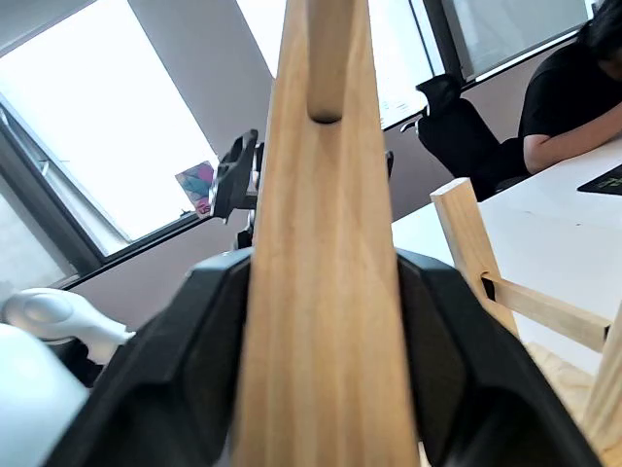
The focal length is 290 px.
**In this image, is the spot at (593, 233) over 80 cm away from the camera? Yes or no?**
no

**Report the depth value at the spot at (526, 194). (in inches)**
approx. 28.7 in

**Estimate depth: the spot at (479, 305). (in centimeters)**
approx. 6.2 cm

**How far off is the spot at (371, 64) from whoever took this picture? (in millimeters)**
approx. 105 mm

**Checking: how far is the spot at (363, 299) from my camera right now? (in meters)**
approx. 0.076 m

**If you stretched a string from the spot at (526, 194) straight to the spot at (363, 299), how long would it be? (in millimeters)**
approx. 838 mm

